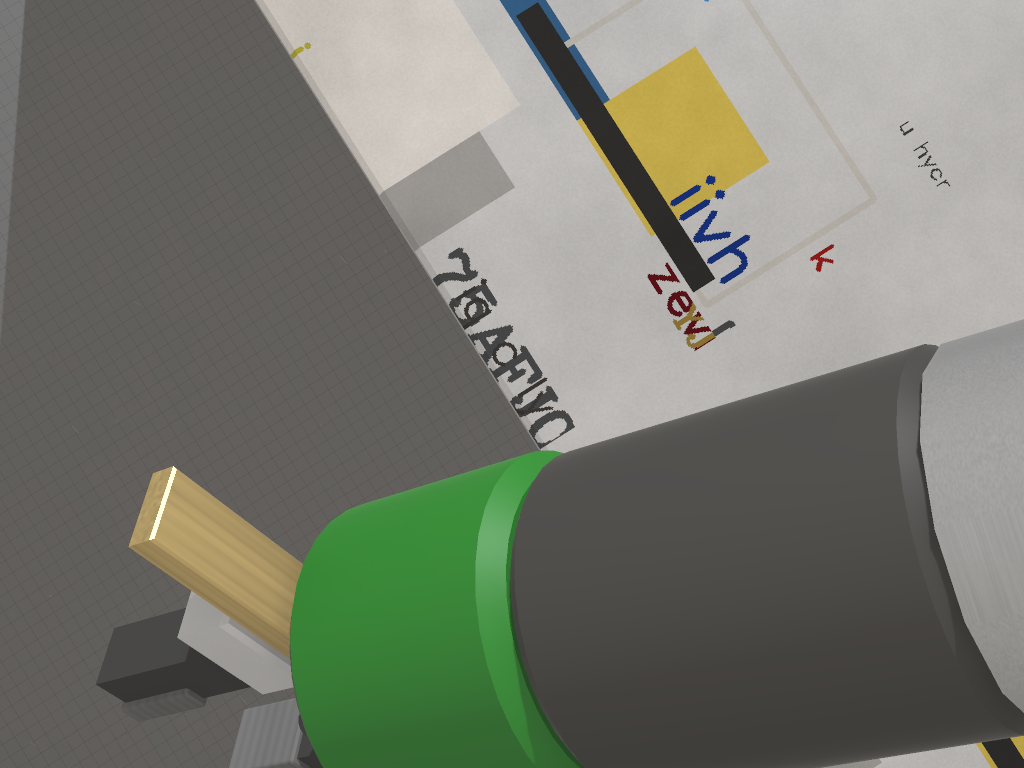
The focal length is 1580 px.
Work out which of the point at <752, 322> and the point at <745, 733> is closer to the camera.
[A] the point at <752, 322>
[B] the point at <745, 733>
[B]
I'd like to know the distance between the point at <735, 390> and the point at <752, 322>. [cm]
2.2 cm.
Tell me how far it is between the point at <166, 103> and the point at <289, 637>.
[A] 344.9 cm
[B] 71.8 cm
[C] 121.1 cm
[D] 204.4 cm
[C]
Camera-wise, the point at <399, 663> or the point at <166, 103>, which is closer?
[A] the point at <166, 103>
[B] the point at <399, 663>
[B]
From where this photo was taken, how far away is the point at <358, 299>?
[A] 141.3 cm
[B] 257.2 cm
[A]
closest to cam between the point at <289, 637> and the point at <735, 390>?
[A] the point at <735, 390>
[B] the point at <289, 637>
[B]
I want to know how far the point at <399, 663> is from the point at <358, 299>.
[A] 116.7 cm
[B] 56.4 cm
[A]
